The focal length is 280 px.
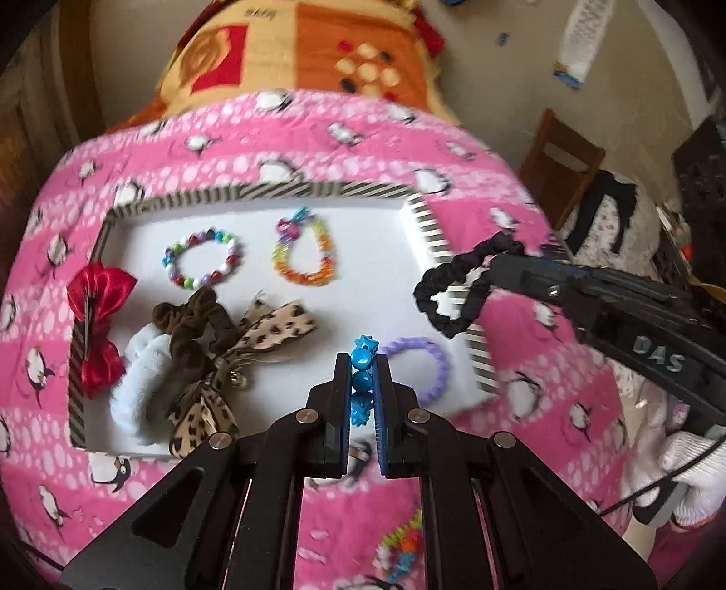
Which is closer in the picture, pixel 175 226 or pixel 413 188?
pixel 175 226

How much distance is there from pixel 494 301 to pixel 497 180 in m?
0.221

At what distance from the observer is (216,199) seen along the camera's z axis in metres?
0.233

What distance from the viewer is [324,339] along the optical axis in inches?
8.58

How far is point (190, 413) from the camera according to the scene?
0.464ft

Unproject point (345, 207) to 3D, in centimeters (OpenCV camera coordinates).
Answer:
(-1.5, -9.6, 28.8)

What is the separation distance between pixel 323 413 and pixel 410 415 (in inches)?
1.07

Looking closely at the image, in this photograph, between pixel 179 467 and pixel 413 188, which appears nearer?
pixel 179 467

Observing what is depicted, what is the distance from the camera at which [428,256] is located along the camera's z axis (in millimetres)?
270

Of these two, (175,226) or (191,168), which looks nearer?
(175,226)

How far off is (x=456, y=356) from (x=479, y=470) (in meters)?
0.179

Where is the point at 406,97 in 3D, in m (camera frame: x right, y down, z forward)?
(0.082, -0.346, 0.391)

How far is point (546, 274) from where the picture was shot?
10.7 cm

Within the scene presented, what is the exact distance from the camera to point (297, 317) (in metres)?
0.186

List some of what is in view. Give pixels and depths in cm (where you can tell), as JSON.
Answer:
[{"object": "striped tray", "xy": [291, 193], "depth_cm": 25.5}, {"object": "loose multicoloured bracelet", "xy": [402, 549]}, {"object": "black scrunchie", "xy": [458, 291], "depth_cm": 23.3}, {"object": "white scrunchie", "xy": [136, 368], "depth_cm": 13.3}, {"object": "blue bead bracelet", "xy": [363, 359]}]

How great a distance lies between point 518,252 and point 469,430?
16.0 centimetres

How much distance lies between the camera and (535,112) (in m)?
0.654

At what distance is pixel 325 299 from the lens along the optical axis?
0.234 meters
